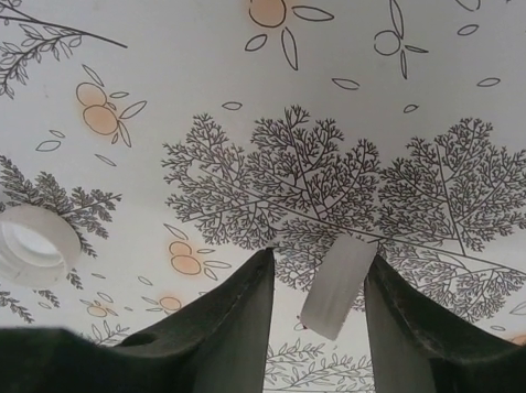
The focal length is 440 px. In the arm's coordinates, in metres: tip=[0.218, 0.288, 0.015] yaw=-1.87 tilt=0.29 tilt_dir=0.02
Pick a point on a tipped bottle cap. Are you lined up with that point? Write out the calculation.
Tipped bottle cap: at (337, 286)
Spot straight below the gripper: (317, 260)
Gap right in the image ≈ 0.008 m
Gap up in the image ≈ 0.001 m
Image right, in the arm's axes = (cos(yaw), sin(yaw)) = (cos(-1.87), sin(-1.87)) = (-0.295, -0.956)
Image up, in the arm's axes = (-sin(yaw), cos(yaw)) = (0.956, -0.295)
Move = gap right × image right + gap up × image up = 0.008 × (-0.295, -0.956) + 0.001 × (0.956, -0.295) = (-0.001, -0.008) m
New position = tip + move = (0.218, 0.288) + (-0.001, -0.008) = (0.217, 0.280) m
Distance to move = √((-0.001)² + (-0.008)²) = 0.008 m
Lined up (within 0.02 m)? 0.008 < 0.02, so yes
